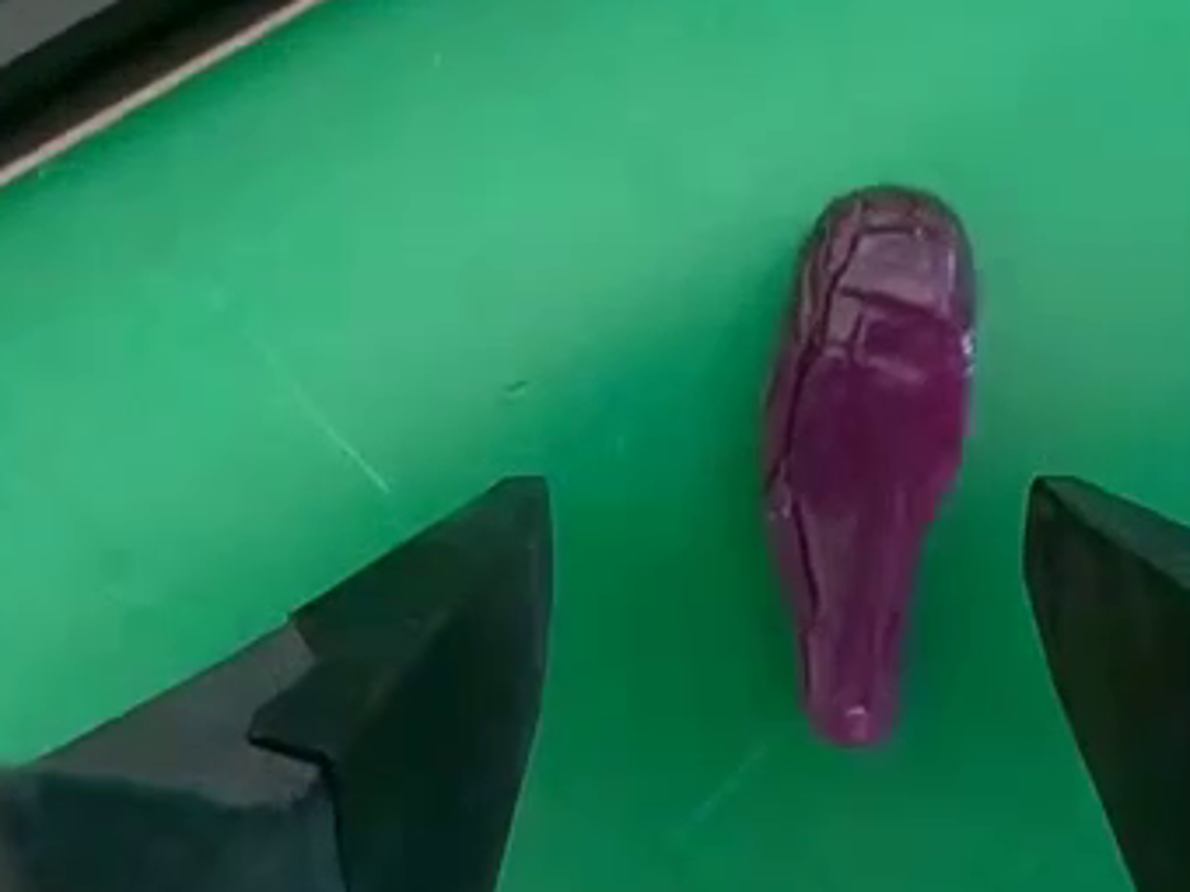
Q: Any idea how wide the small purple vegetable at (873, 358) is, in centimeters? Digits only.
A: 1.9
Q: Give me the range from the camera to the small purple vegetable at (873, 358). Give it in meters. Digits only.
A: 0.112
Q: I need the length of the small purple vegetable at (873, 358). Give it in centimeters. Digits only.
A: 5.3
